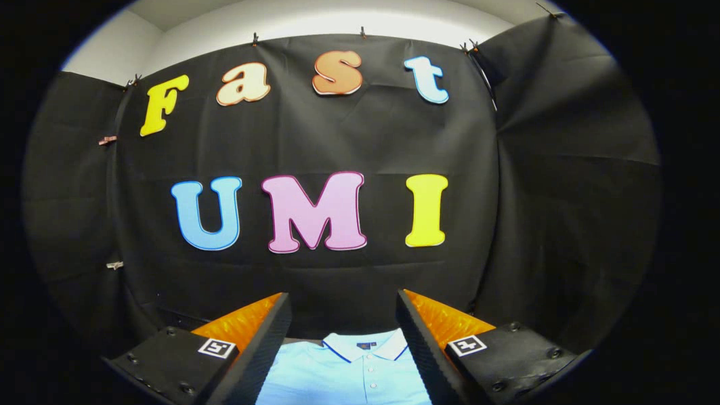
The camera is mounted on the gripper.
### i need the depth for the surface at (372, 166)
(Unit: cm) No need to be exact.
Looks like 79 cm.

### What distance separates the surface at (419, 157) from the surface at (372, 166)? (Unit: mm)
It comes to 187 mm.

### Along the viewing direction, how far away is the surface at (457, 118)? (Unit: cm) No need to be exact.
I'd say 82 cm.

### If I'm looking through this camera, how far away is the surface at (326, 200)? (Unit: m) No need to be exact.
The depth is 0.78 m.

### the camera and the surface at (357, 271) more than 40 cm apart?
Yes

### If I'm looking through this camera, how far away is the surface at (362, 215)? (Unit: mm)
791 mm or so.

